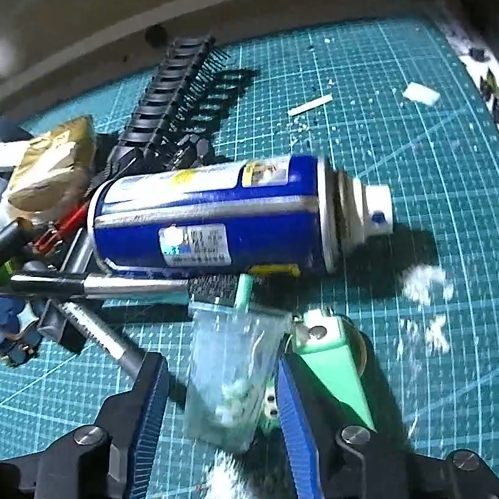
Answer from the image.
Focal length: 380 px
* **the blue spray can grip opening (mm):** 38
